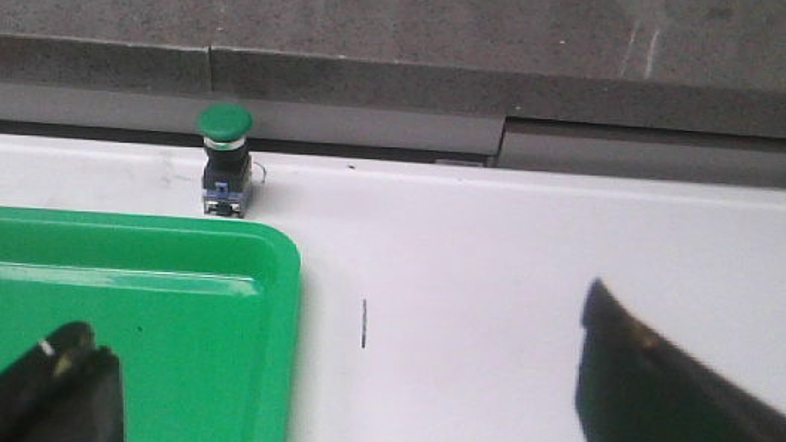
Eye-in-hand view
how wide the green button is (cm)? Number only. 3.7
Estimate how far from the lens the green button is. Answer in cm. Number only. 49.3
